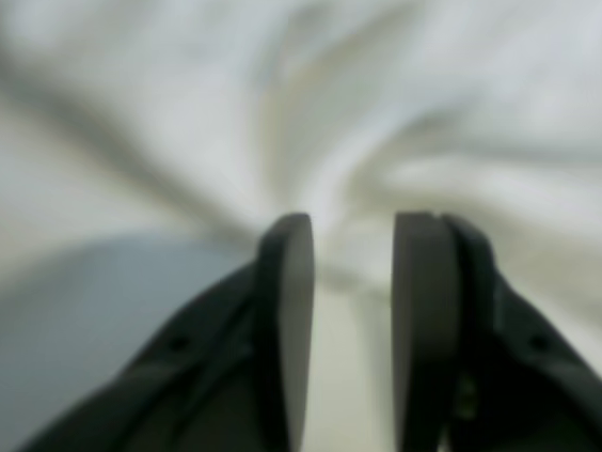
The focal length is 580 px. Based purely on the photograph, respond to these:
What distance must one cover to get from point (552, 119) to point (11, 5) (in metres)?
0.139

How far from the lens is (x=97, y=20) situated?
0.507ft

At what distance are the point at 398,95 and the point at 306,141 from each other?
2.7cm

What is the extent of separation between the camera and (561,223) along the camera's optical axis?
0.155m

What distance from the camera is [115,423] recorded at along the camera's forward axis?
68 mm

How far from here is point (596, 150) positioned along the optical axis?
0.502 ft

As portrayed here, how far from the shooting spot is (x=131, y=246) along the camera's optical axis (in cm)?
15.9

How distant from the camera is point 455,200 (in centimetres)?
15.5

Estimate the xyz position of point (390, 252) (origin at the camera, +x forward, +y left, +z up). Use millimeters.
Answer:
(157, -25, -7)

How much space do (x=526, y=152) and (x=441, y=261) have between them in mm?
80

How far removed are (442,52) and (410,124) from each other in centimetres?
2.0

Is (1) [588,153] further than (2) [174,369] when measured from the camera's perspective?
Yes

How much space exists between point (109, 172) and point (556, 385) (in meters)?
0.124

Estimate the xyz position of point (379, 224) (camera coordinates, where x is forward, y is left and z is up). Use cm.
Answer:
(15.7, -2.2, 0.0)

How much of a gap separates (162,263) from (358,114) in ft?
0.212

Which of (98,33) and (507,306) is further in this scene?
(98,33)

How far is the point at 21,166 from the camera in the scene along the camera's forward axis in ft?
0.520

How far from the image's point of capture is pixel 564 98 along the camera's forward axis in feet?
0.501

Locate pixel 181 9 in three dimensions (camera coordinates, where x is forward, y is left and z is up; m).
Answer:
(0.154, 0.029, 0.053)

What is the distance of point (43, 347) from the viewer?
0.163 metres
